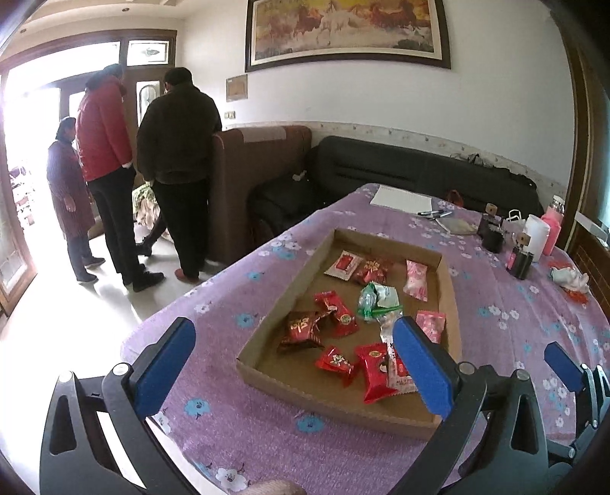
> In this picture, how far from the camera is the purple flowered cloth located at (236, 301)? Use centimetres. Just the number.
28.8
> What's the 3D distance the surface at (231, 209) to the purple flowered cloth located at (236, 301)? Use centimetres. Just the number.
117.4
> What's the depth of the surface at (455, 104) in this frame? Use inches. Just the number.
45.1
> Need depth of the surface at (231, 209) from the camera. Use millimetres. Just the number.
1379
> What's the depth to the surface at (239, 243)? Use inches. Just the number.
60.5
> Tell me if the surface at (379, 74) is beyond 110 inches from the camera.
no
